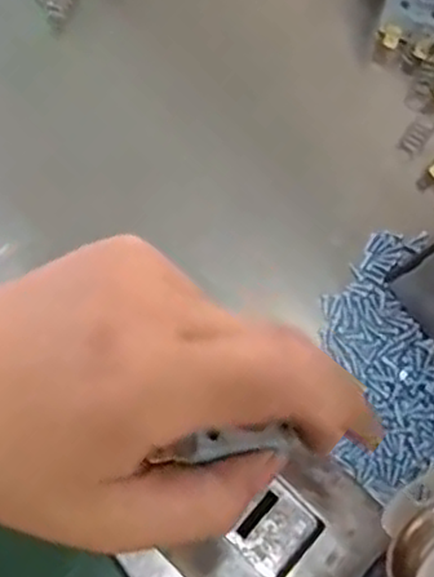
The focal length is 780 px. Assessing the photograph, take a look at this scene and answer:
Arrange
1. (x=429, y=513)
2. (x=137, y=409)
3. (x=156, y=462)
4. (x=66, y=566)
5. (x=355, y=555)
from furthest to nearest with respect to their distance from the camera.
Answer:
(x=66, y=566), (x=355, y=555), (x=156, y=462), (x=137, y=409), (x=429, y=513)

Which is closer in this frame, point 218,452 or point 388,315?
point 218,452

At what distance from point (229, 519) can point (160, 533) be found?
0.022 metres

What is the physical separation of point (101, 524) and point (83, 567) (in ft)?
0.328

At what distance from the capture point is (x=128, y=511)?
0.227m

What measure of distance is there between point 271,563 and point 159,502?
0.244 ft

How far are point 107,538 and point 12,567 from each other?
0.101 m

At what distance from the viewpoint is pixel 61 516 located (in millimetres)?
226

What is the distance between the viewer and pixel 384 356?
32.3 cm

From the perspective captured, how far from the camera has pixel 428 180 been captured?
13.87 inches

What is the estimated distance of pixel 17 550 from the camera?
0.315 meters

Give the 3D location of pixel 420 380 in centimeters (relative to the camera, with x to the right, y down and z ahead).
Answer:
(8.2, 3.7, 32.0)

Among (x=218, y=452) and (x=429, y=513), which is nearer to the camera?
(x=429, y=513)

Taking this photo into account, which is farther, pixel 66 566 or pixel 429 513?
pixel 66 566

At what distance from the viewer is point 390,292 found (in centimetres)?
32.8

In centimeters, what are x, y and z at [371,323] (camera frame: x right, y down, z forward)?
(6.4, 1.4, 32.5)

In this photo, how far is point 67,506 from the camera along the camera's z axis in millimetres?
224

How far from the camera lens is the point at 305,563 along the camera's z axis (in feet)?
0.917

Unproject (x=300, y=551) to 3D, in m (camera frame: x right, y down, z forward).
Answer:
(0.029, 0.091, 0.283)

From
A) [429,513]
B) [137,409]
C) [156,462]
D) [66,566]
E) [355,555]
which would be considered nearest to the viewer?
[429,513]

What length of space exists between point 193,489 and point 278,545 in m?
0.069

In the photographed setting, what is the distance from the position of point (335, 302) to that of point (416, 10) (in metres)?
0.142

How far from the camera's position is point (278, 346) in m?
0.208
